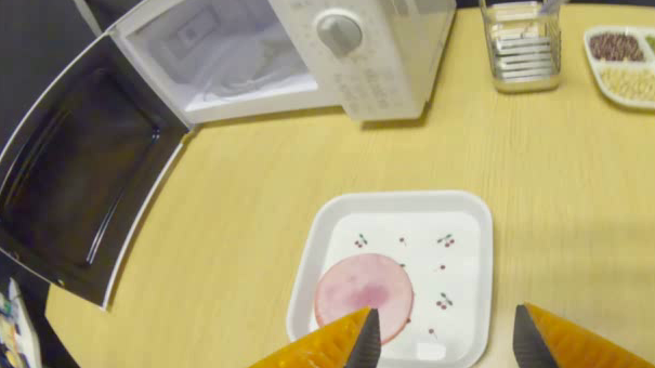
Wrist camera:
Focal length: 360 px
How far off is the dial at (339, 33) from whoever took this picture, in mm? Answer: 252 mm.
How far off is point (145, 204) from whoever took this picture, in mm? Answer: 487 mm.
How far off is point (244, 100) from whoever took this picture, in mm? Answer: 447 mm.
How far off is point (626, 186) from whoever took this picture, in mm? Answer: 191 mm.
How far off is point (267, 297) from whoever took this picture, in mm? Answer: 297 mm.
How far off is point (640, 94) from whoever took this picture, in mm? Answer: 213 mm.
